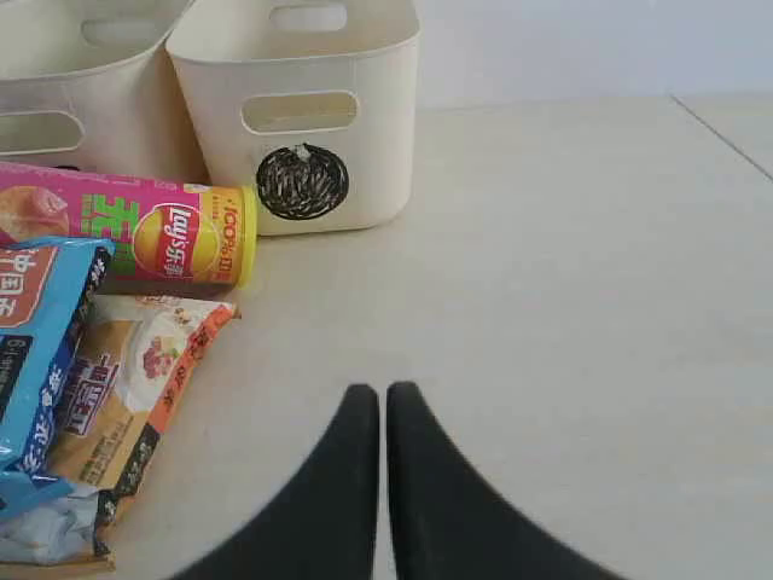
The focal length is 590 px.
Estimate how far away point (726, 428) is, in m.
0.314
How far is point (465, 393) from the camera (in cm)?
34.0
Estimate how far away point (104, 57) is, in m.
0.589
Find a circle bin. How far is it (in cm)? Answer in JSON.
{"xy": [298, 90], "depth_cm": 39.0}
